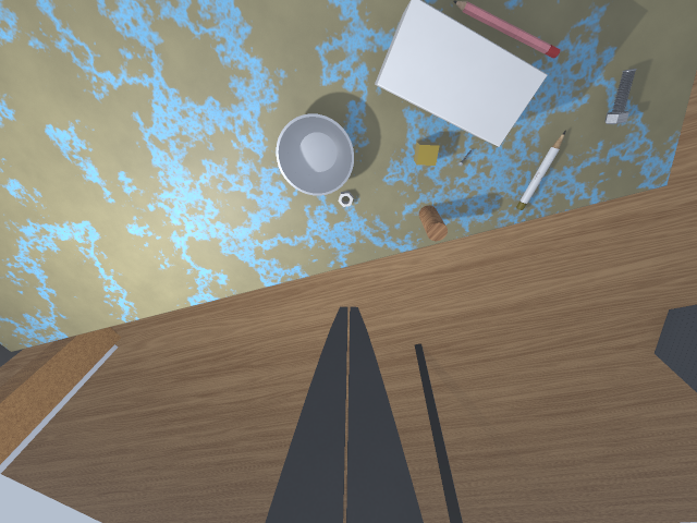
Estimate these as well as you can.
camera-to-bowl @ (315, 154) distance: 379 mm
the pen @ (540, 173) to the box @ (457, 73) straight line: 195 mm
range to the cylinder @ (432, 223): 365 mm
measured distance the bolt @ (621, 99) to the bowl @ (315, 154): 365 mm
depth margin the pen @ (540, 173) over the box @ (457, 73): 106 mm
